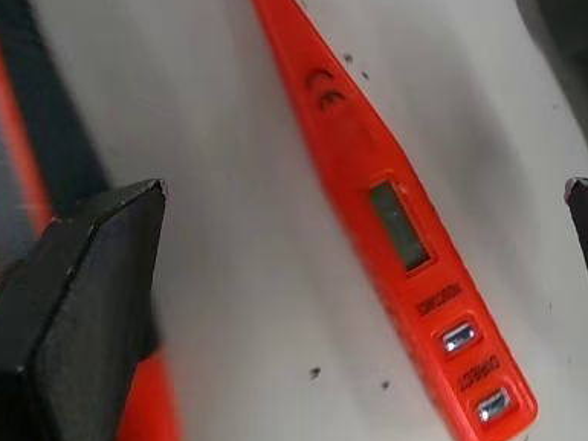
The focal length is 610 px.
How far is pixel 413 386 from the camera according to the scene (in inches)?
4.81

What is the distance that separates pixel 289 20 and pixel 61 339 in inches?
3.02

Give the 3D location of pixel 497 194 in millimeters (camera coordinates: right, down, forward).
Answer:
(43, -6, 125)

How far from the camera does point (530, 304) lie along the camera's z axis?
12.5cm

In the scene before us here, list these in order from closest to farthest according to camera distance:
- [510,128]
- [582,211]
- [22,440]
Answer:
[22,440]
[582,211]
[510,128]

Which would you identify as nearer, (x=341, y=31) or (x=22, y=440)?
(x=22, y=440)

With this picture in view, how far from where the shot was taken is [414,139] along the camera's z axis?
122 millimetres

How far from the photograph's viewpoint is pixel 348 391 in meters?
0.120

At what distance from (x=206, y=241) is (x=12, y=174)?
0.036m

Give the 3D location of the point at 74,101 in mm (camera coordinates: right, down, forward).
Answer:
(-41, -22, 112)

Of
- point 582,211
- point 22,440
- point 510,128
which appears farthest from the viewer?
point 510,128

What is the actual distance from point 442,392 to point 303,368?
2.7 centimetres

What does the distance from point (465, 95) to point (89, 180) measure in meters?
0.077

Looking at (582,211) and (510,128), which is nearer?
(582,211)

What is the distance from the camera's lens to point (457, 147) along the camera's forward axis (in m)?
0.124

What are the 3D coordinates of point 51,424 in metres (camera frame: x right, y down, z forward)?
(-0.025, 0.021, 0.065)

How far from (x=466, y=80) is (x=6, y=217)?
0.092 meters

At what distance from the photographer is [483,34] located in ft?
0.410

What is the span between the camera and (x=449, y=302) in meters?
0.117

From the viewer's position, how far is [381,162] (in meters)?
0.117

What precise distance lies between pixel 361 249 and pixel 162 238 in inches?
1.48

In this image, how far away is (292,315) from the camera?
11.9 centimetres
